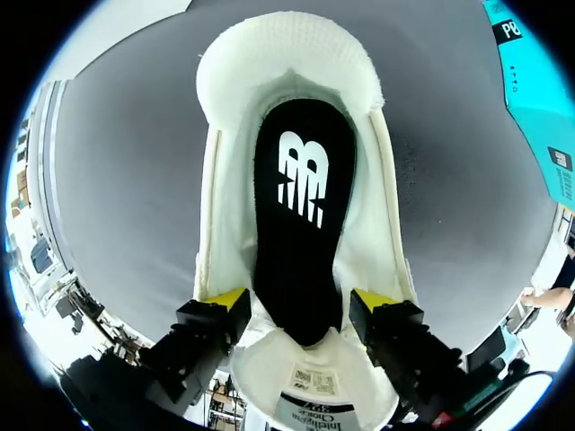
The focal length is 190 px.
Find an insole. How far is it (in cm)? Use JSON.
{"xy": [304, 162], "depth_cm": 10.6}
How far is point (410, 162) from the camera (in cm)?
14.0
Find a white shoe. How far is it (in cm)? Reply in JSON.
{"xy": [300, 217], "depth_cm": 12.0}
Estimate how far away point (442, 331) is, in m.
0.259
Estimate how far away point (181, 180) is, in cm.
15.0
